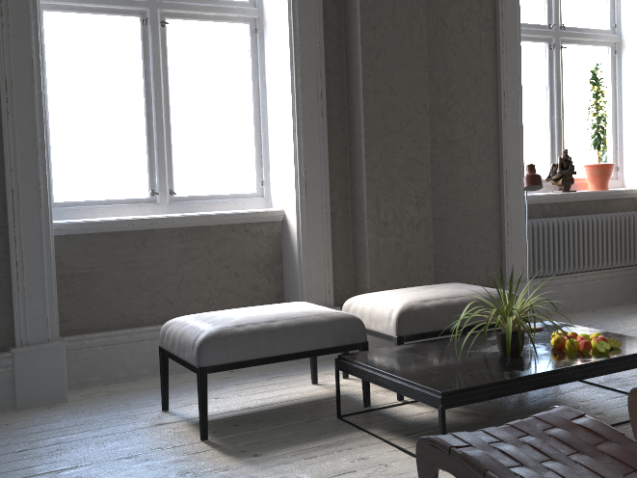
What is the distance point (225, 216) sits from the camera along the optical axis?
503 centimetres

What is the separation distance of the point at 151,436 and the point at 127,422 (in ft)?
0.91

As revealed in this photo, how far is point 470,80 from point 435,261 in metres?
1.22

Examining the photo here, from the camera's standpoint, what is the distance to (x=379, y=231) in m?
5.08

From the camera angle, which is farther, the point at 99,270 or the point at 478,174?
the point at 478,174

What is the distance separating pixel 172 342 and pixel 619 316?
349 cm

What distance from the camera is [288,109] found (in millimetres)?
5042

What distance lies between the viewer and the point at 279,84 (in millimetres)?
5127

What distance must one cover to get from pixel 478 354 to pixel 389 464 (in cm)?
73

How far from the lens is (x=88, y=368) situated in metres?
4.78

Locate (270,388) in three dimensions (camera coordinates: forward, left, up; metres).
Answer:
(4.52, 0.25, -0.78)

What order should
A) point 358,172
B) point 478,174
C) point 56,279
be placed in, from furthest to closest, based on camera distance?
point 478,174 > point 358,172 > point 56,279

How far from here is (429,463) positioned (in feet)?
7.83

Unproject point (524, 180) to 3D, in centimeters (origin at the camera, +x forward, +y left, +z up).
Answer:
(405, -100, 28)

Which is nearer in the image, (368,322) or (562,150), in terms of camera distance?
(368,322)

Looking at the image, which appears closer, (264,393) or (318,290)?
(264,393)

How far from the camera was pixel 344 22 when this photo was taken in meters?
5.11

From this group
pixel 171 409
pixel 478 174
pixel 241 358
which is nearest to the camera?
pixel 241 358

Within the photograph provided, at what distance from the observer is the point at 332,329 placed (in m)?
3.96

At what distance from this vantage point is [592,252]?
6.28 m

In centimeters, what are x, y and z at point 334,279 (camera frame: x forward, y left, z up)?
(519, -10, -25)

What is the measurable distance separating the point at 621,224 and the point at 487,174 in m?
1.45

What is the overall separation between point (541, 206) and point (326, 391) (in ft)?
8.49
